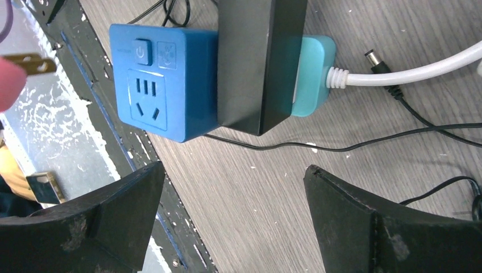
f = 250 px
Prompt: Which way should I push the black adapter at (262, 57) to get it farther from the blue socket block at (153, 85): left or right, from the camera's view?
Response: Right.

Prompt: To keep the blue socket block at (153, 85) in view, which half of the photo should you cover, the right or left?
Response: Right.

